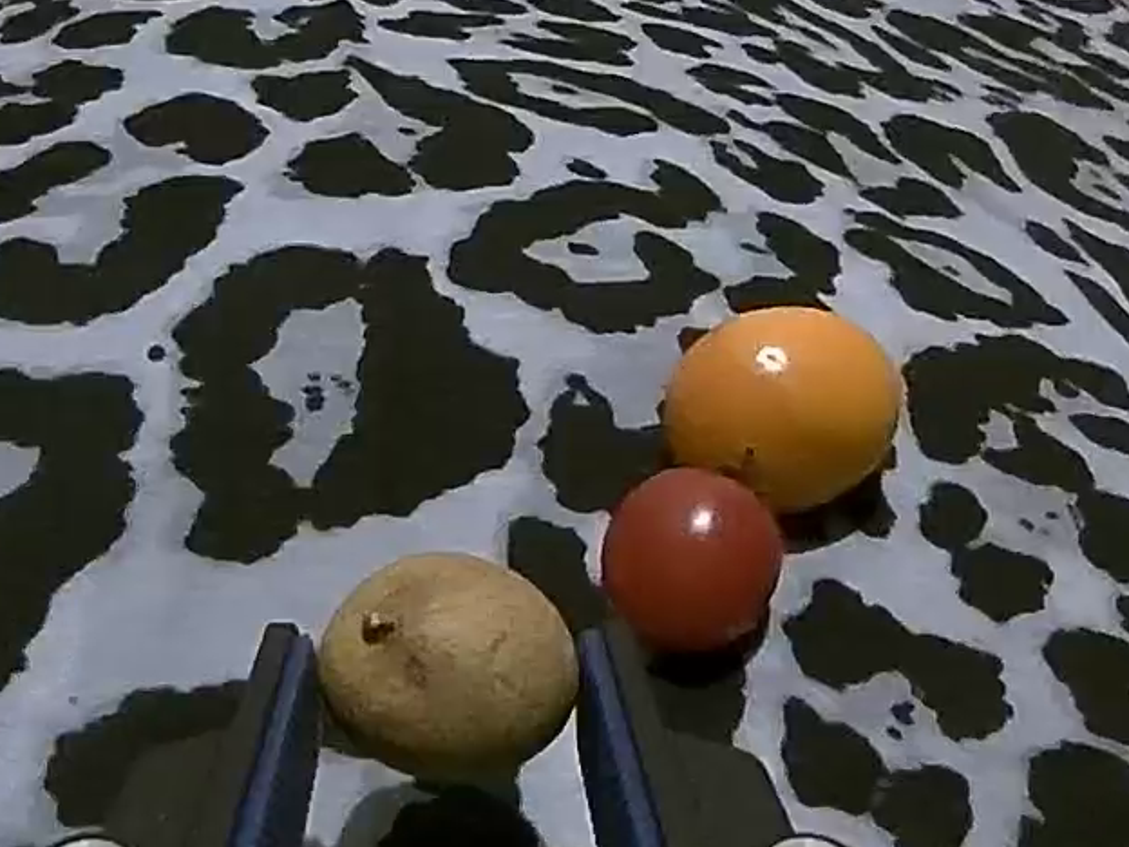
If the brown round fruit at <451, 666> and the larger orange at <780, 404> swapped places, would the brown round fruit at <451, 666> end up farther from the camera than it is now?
Yes.
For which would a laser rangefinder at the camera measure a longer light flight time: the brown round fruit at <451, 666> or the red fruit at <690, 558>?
The red fruit.
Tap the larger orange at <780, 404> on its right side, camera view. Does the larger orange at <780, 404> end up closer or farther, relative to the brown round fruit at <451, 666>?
Closer.
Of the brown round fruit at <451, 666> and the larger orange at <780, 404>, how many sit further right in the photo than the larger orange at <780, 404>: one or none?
None.
